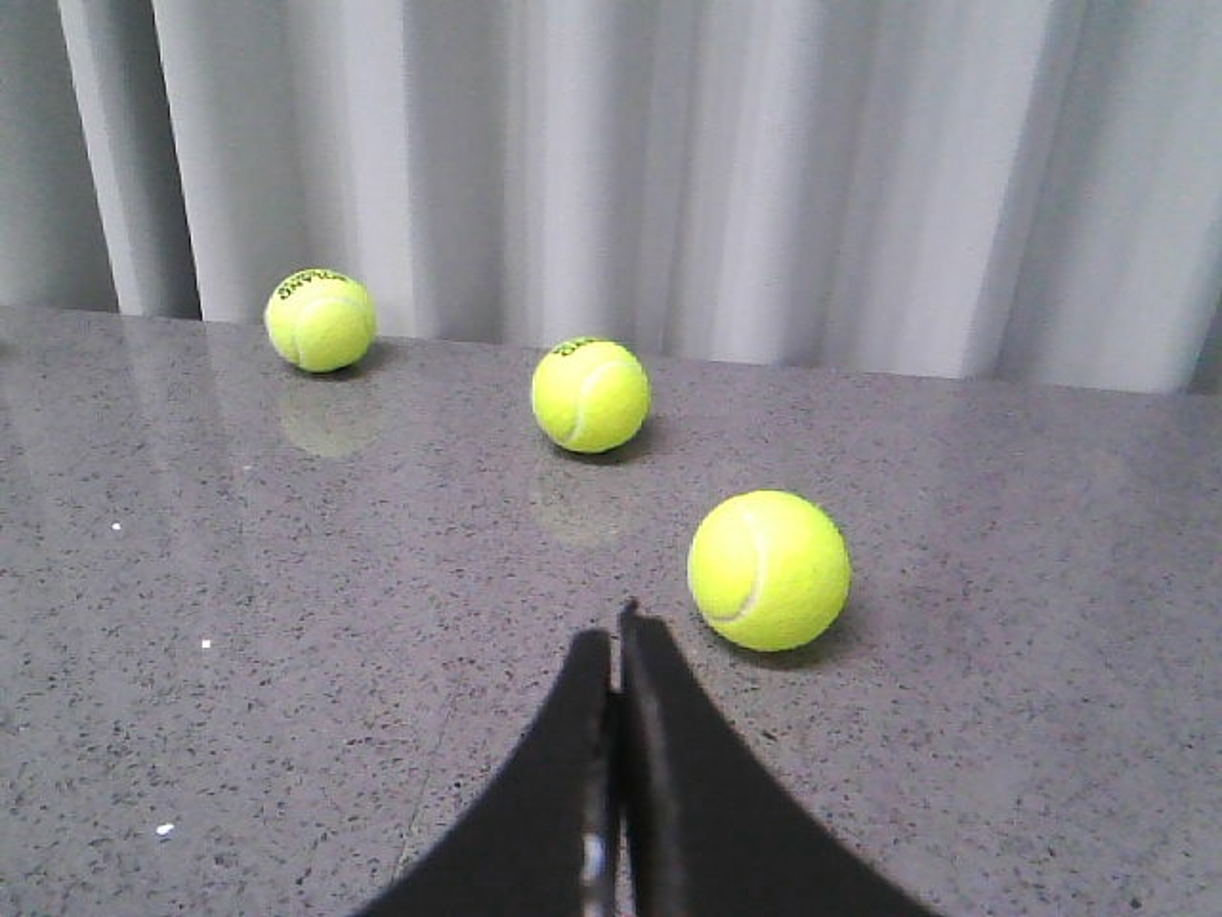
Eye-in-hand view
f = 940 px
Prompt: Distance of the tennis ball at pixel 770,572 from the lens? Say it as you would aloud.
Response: thirty-seven centimetres

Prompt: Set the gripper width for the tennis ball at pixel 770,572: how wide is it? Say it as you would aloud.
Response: seven centimetres

